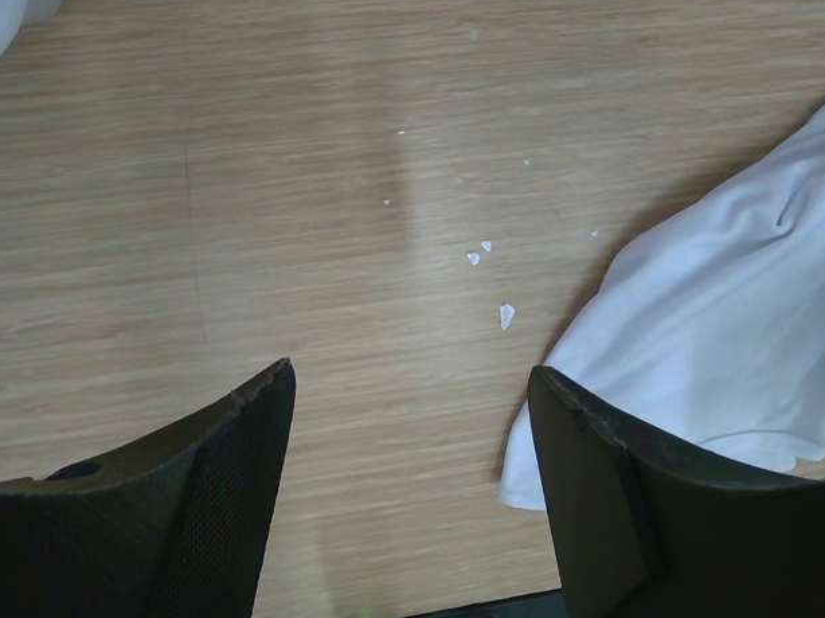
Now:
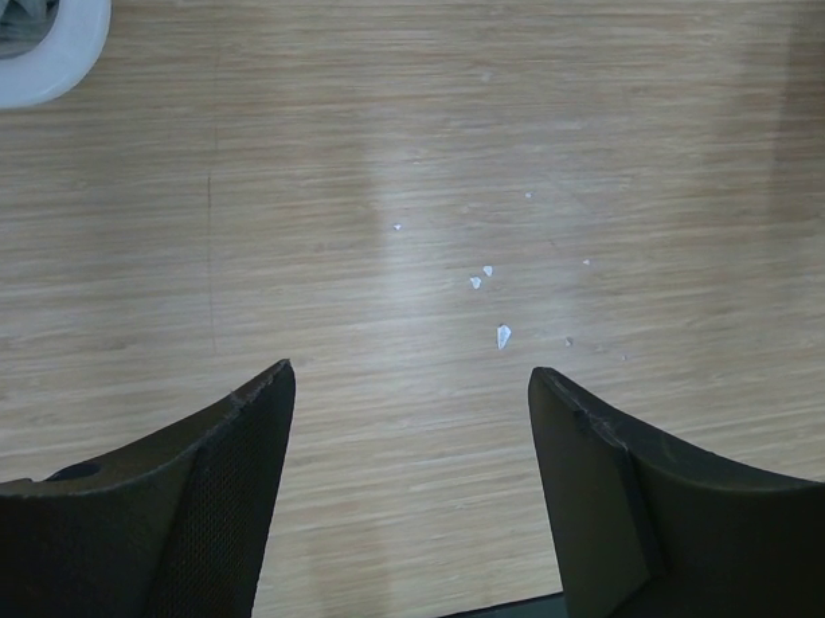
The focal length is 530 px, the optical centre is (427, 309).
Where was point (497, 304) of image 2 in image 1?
[498, 281]
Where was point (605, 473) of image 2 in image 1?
on the gripper
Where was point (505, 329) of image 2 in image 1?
[509, 308]
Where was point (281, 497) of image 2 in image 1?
[283, 486]
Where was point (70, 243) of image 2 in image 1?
[52, 231]
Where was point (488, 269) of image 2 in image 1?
[486, 244]
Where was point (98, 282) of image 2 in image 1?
[83, 270]
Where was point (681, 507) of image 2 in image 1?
on the gripper
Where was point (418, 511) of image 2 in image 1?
[424, 500]
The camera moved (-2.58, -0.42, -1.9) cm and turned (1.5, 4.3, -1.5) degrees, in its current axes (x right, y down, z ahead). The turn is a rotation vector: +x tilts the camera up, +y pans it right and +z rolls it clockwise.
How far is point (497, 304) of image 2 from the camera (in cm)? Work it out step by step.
Same point in image 1: (498, 281)
Lens distortion: small
Corrected for the turn = (498, 281) rotated by (-1.5, -4.3, 1.5) degrees = (458, 296)
Shift in x = 458 - 497 = -39 px
Pixels from centre = 458 - 427 = 31 px
Depth = (focal length · move right - pixels from centre · move ahead) / shift = (530 · (-2.58) - 31 · (-1.9)) / (-39) = (-1367.4 - (-58.9)) / (-39) = -1308.5 / (-39) = 33.6 cm
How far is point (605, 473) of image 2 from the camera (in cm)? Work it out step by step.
Same point in image 1: it moves with the camera, so can't triangulate
Estimated depth ≈ 9.1 cm
